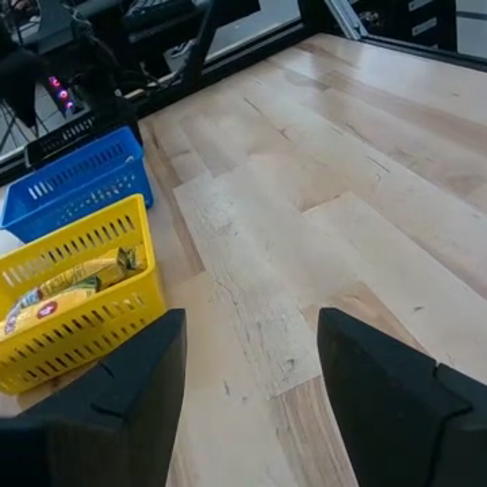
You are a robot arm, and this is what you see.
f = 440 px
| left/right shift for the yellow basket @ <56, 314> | 11 cm left |
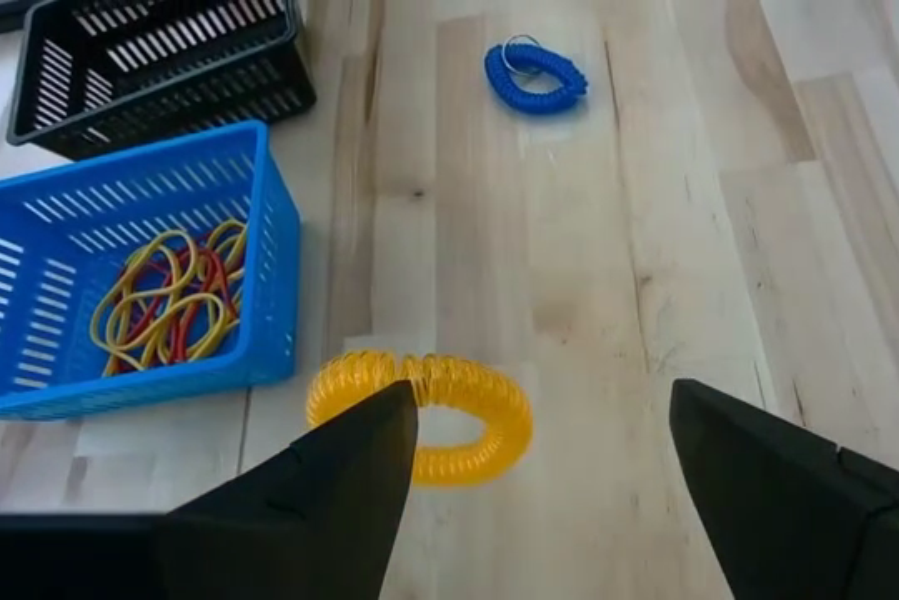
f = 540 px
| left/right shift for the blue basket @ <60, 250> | 24 cm left |
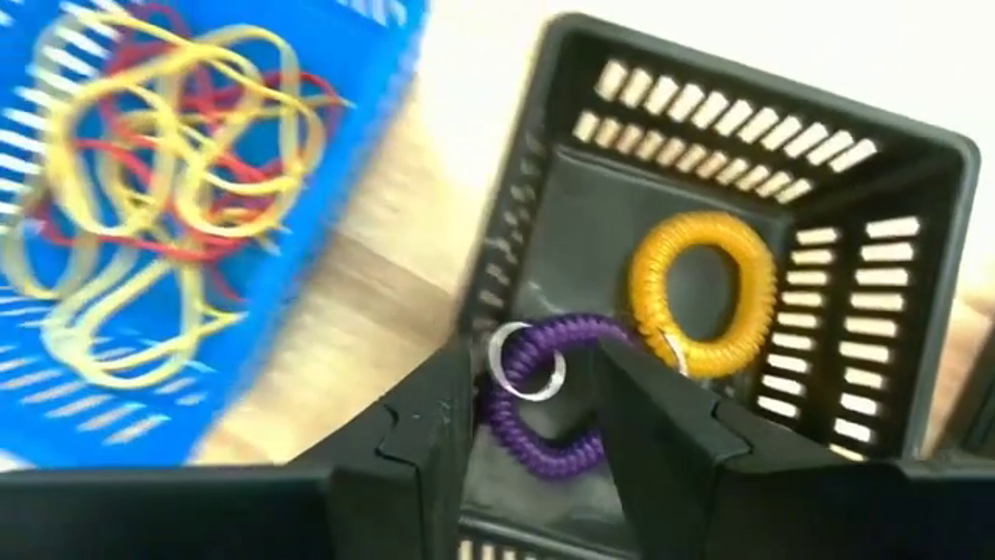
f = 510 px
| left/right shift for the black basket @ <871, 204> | 10 cm right |
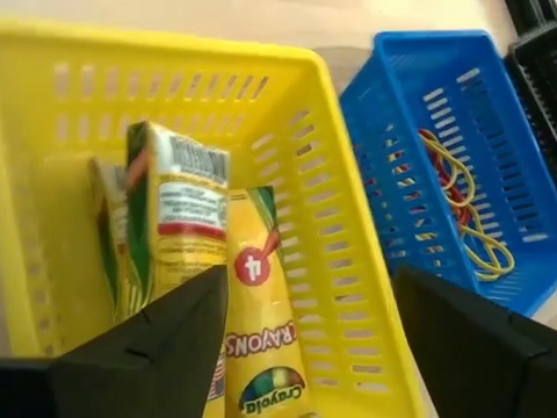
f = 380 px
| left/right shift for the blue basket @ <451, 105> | 10 cm right |
